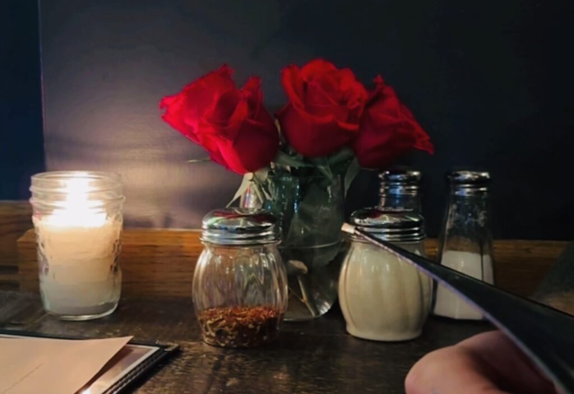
- Please, the length of the mason jar at <78, 242>, in m? Tell me briefly.
- That's around 0.135 m.
- How wide is the glass shaker bottle at <465, 240>, so I know how far to open the claw, in m? Tell me briefly.
- The glass shaker bottle at <465, 240>: about 0.048 m.
- Before I pick it up, is the mason jar at <78, 242> wider than 0.03 m? Write 1 for yes and 0 for no.
- 1
